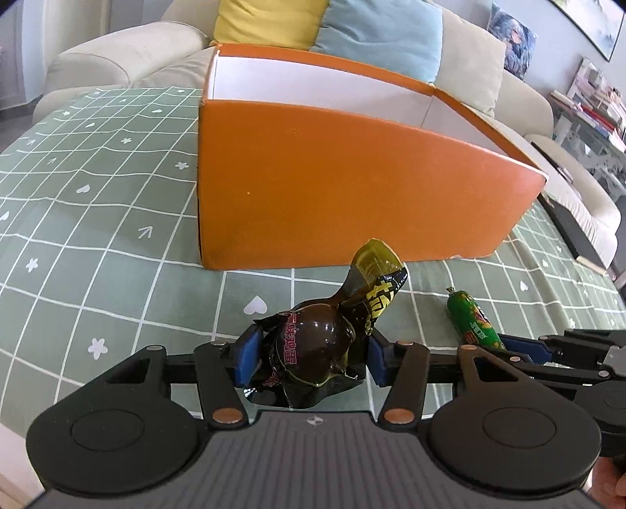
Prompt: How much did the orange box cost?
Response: I can't tell the price of the orange box from a photo.

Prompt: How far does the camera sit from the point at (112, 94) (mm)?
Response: 394

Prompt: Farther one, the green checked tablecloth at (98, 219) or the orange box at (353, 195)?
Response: green checked tablecloth

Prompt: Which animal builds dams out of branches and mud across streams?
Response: Beavers build dams out of branches and mud.

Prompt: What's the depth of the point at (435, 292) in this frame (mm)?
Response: 253

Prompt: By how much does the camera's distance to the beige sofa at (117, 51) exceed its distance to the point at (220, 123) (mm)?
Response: 328

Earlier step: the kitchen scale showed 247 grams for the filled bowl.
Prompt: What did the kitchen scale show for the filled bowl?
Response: The kitchen scale showed 247 grams.

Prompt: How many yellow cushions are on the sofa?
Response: Just one.

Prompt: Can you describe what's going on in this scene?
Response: A black gripper is reaching over a table covered with a grey-green checked cloth, with a shiny dark-wrapped item between its jaws. An open orange box and a small green-wrapped item are also on the table. Behind it is a pale sofa with cushions, in what looks like a living room.

